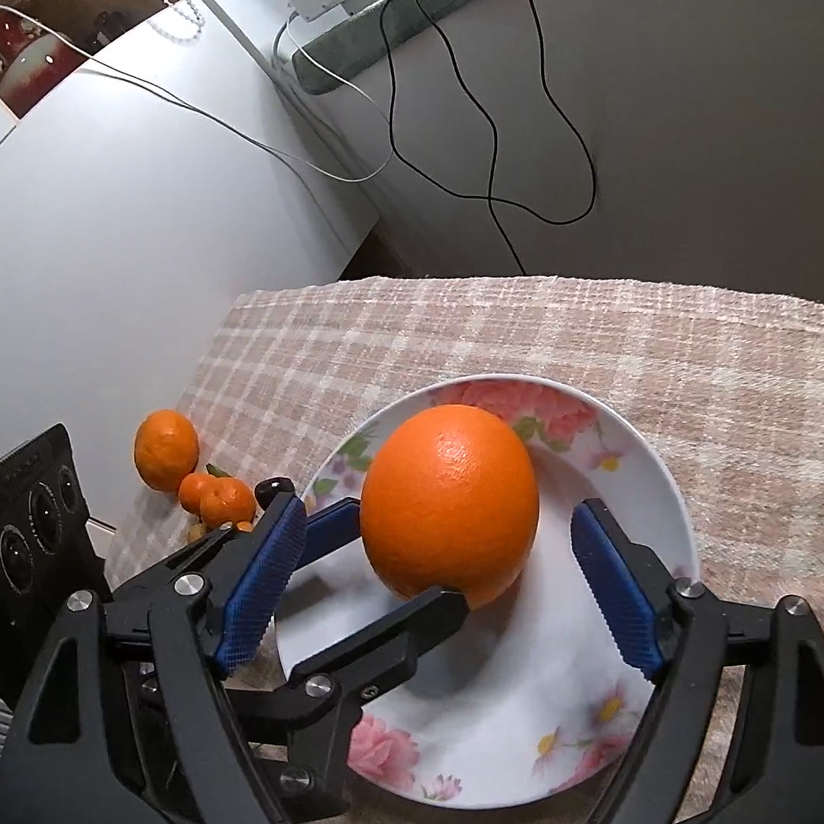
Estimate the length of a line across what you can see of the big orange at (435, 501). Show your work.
Actual span: about 5.8 cm
Opposite edges: (362, 489), (537, 518)
Span in the image = sqrt((537 - 362)^2 + (518 - 489)^2) = 177 px
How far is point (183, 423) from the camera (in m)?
0.324
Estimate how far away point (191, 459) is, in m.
0.322
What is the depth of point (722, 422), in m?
0.148
